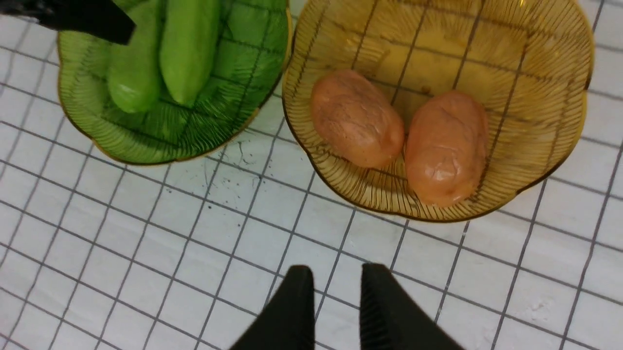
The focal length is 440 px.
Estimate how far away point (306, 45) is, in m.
0.41
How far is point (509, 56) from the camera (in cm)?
39.8
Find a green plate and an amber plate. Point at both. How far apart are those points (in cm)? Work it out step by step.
Green plate: at (176, 132), depth ≈ 45.5 cm
Amber plate: at (504, 50), depth ≈ 39.9 cm
Difference in the image plane ≈ 32.1 cm
Depth difference = 45.5 - 39.9 = 5.6 cm
Distance = √(difference in the image plane² + depth difference²) = √(32.1² + 5.6²) = 32.6 cm
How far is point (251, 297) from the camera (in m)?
0.41
